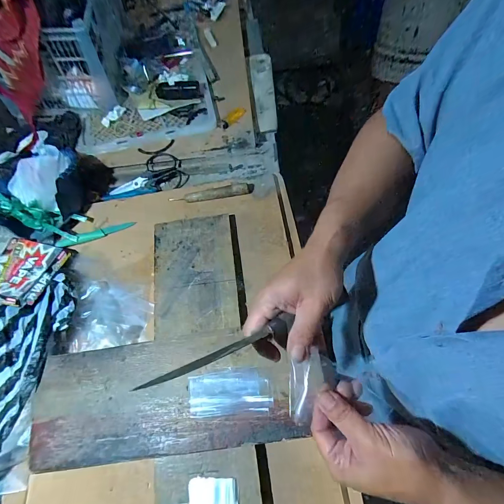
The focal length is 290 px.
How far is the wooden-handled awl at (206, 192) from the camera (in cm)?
64.9
